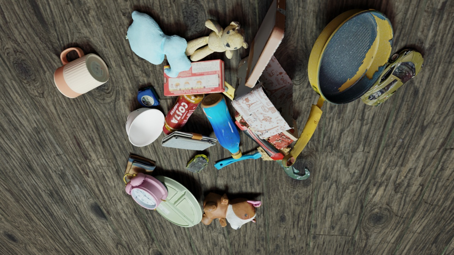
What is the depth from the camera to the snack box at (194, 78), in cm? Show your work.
Edges: (163, 80), (224, 75)
Real size across the line of sight ≈ 14.6 cm
Size in the image = √((224 − 163)² + (80 − 75)²) = 61 px
Focal length ≈ 330 px
Depth = focal length × real size / size in the image = 330 × 14.6 / 61 = 79.0 cm
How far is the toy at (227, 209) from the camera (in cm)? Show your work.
Edges: (203, 206), (256, 214)
Real size across the line of sight ≈ 18.7 cm
Size in the image = √((256 − 203)² + (214 − 206)²) = 54 px
Depth = focal length × real size / size in the image = 330 × 18.7 / 54 = 114.3 cm
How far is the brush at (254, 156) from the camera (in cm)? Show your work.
Edges: (216, 162), (290, 149)
Real size across the line of sight ≈ 22.7 cm
Size in the image = √((290 − 216)² + (162 − 149)²) = 75 px
Depth = focal length × real size / size in the image = 330 × 22.7 / 75 = 99.9 cm
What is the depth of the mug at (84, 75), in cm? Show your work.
Edges: (54, 73), (109, 73)
Real size across the line of sight ≈ 13.8 cm
Size in the image = 109 − 54 = 55 px
Depth = focal length × real size / size in the image = 330 × 13.8 / 55 = 82.8 cm
